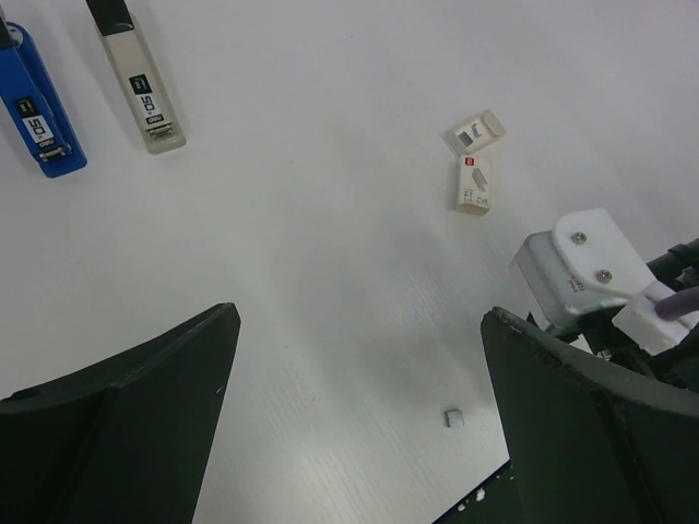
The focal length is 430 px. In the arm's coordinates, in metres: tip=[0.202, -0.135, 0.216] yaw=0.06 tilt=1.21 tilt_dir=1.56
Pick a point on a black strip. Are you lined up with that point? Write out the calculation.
Black strip: at (117, 22)
Spot straight below the gripper: (314, 368)
Offset right in the image ≈ -0.169 m
Offset up in the image ≈ 0.256 m
Image right, in the arm's axes = (cos(yaw), sin(yaw)) = (cos(0.06), sin(0.06)) = (0.998, 0.060)
Image up, in the arm's axes = (-sin(yaw), cos(yaw)) = (-0.060, 0.998)
Move = offset right × image right + offset up × image up = -0.169 × (0.998, 0.060) + 0.256 × (-0.060, 0.998) = (-0.184, 0.245) m
Target = tip + move = (0.202, -0.135) + (-0.184, 0.245) = (0.018, 0.110) m
Distance to move = √((-0.184)² + 0.245²) = 0.306 m
Lined up (within 0.02 m)? 0.306 ≥ 0.02, so no
